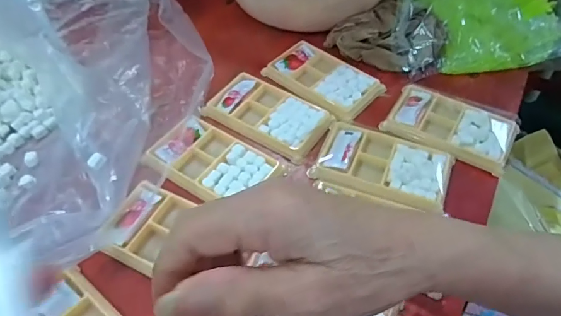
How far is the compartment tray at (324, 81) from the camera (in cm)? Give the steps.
Edge pixels: (280, 54), (368, 105)
Actual size ≈ 12.5 cm
Apparent size = √((368 - 280)² + (105 - 54)²) = 102 px
Focal length ≈ 410 px
Distance from the camera = focal length · actual size / apparent size = 410 · 12.5 / 102 = 50.2 cm
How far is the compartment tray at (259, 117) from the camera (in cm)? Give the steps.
Edge pixels: (218, 92), (318, 141)
Actual size ≈ 12.8 cm
Apparent size = √((318 - 218)² + (141 - 92)²) = 111 px
Distance from the camera = focal length · actual size / apparent size = 410 · 12.8 / 111 = 47.3 cm
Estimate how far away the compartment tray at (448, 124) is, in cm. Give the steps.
Edge pixels: (395, 104), (510, 150)
Actual size ≈ 14.0 cm
Apparent size = √((510 - 395)² + (150 - 104)²) = 124 px
Distance from the camera = focal length · actual size / apparent size = 410 · 14.0 / 124 = 46.3 cm
